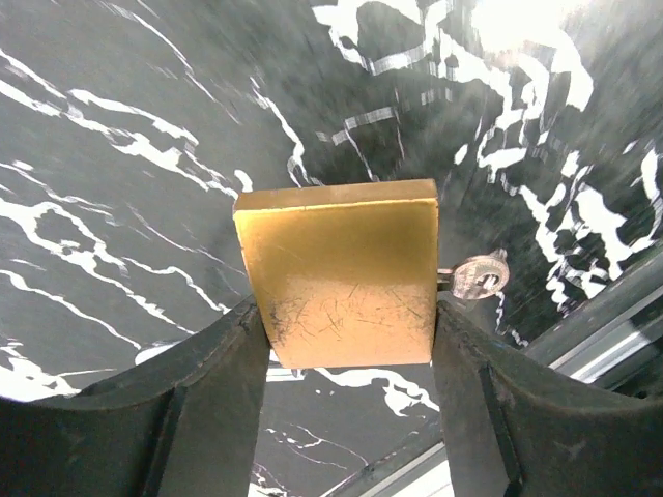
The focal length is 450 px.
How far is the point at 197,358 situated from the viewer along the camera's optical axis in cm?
9.3

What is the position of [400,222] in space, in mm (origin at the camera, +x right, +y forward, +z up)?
(17, 109, 6)

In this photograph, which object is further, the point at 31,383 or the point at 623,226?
the point at 31,383

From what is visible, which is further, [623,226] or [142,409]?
[623,226]

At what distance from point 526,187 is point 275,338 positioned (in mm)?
110

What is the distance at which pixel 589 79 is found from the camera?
147 mm

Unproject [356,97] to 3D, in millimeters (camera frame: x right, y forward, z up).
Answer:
(9, 158, 53)

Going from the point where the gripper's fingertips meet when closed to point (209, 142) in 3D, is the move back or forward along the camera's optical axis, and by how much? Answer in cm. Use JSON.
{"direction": "forward", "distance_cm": 2.2}

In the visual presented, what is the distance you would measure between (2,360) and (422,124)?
0.797 ft

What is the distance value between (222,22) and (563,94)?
0.12 meters

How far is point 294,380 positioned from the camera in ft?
0.76

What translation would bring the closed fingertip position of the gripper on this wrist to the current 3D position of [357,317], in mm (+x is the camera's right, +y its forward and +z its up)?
(1, -22, 0)

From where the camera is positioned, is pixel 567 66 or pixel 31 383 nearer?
pixel 567 66

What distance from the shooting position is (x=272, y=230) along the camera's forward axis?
0.11m

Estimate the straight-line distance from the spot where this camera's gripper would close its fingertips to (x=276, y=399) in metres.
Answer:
0.11

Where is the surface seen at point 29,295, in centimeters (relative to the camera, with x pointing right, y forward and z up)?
(-14.1, 21.7, -2.2)

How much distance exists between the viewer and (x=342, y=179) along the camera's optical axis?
174 millimetres

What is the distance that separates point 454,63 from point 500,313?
0.11m

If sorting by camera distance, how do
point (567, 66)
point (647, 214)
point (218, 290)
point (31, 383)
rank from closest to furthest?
point (567, 66)
point (647, 214)
point (218, 290)
point (31, 383)

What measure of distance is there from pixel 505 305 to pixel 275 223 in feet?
0.42

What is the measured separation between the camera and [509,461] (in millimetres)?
71

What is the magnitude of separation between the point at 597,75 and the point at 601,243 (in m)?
0.07

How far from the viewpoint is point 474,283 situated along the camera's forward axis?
0.412 ft

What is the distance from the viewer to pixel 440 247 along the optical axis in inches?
7.29

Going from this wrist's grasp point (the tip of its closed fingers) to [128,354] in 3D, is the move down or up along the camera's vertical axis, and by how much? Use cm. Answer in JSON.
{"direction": "down", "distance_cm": 3.5}

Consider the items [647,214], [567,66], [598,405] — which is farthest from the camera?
[647,214]

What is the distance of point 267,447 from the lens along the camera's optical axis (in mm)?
261
